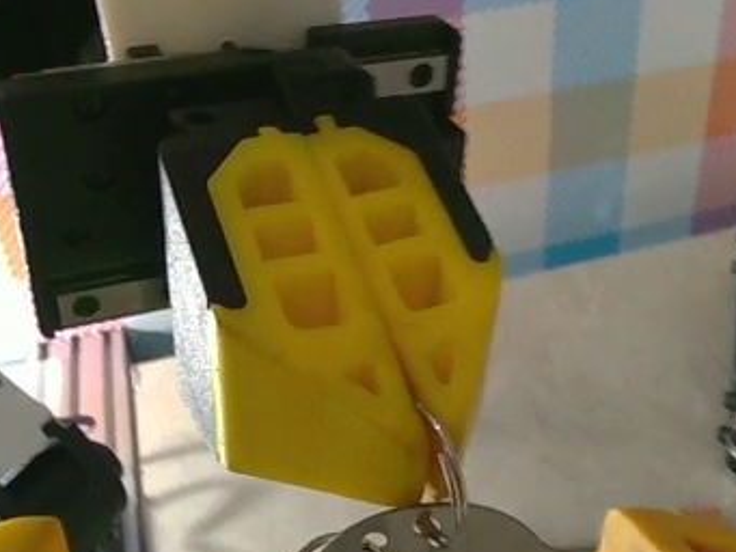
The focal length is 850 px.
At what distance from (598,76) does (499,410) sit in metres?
0.343

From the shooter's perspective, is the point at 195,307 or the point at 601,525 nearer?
the point at 195,307

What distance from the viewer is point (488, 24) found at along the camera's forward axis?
2.454ft

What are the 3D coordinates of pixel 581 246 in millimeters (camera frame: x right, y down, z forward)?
(228, -32, 922)

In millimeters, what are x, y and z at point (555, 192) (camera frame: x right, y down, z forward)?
(190, -85, 873)

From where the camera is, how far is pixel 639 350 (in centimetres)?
73.6

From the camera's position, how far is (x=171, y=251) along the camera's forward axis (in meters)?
0.147

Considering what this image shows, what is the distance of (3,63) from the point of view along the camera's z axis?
0.243 m

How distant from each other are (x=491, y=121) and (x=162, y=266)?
0.658 metres

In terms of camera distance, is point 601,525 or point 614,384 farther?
point 614,384

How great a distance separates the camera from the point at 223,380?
5.04 inches

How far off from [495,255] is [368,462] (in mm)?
41

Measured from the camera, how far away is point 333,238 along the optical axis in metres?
0.137

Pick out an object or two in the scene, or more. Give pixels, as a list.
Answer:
- keyring [441,477]

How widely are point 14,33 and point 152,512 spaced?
45.2cm

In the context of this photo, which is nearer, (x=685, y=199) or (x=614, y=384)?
(x=614, y=384)

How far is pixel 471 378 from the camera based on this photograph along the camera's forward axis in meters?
0.130

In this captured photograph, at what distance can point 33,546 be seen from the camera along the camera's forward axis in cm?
8.4
